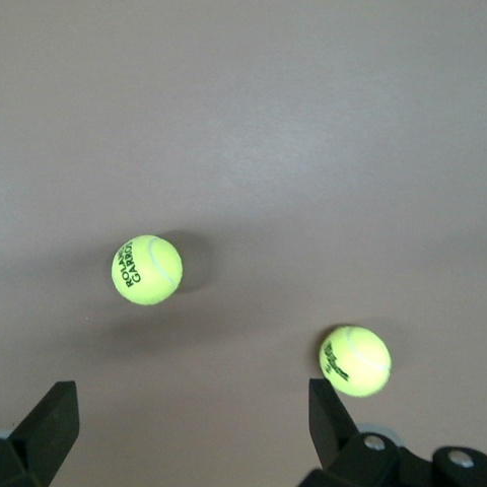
Question: From the camera, how far is the ball at (146, 268)? Answer in inches. Roughly is fine.
Answer: 14

